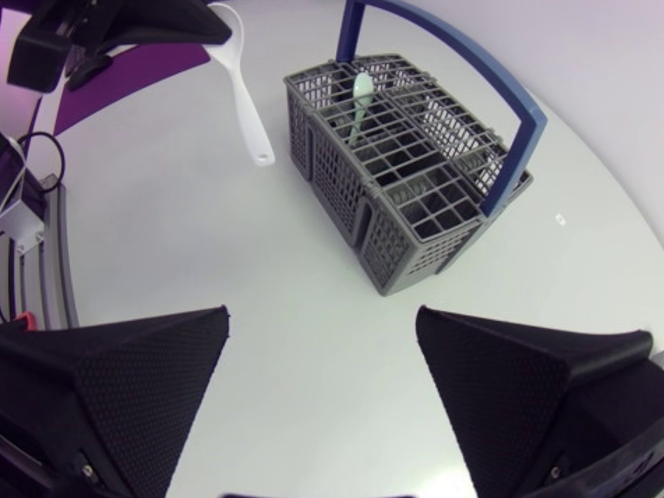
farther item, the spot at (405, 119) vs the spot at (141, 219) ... The spot at (141, 219).
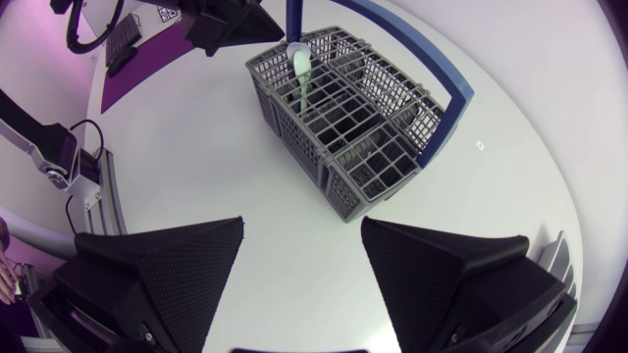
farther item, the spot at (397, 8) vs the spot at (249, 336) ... The spot at (397, 8).
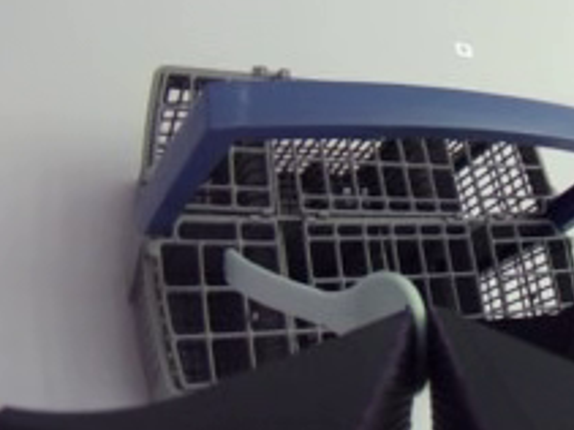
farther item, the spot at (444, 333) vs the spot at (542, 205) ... The spot at (542, 205).
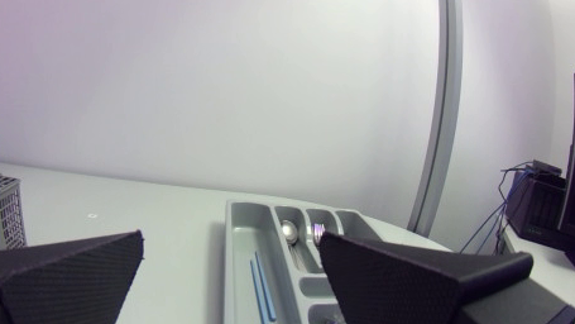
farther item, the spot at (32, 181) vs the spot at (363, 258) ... The spot at (32, 181).
